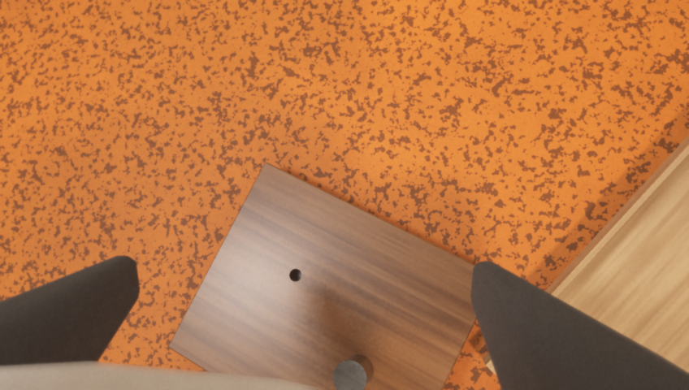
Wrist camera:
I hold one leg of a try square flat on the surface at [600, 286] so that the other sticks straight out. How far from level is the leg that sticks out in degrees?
90
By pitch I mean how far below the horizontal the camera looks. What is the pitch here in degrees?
75
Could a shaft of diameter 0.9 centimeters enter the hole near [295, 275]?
nope
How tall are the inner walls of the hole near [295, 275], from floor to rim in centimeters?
0.6
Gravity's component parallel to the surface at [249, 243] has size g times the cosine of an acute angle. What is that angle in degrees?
90
